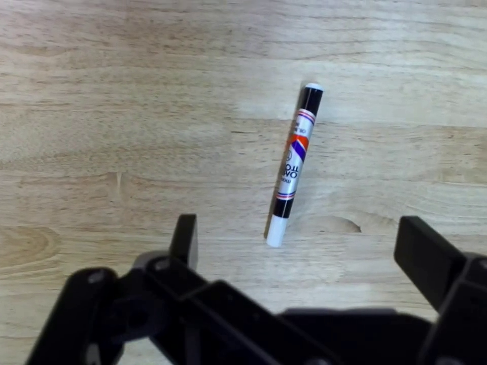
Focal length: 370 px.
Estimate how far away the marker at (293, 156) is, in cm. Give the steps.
Actual span ≈ 14.6 cm
Edge pixels: (269, 245), (314, 83)
Span in the image = √((314 - 269)² + (245 - 83)²) = 168 px
Depth = focal length · actual span / span in the image = 370 · 14.6 / 168 = 32.2 cm
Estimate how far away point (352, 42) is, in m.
0.32
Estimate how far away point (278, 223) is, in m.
0.33
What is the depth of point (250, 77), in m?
0.32
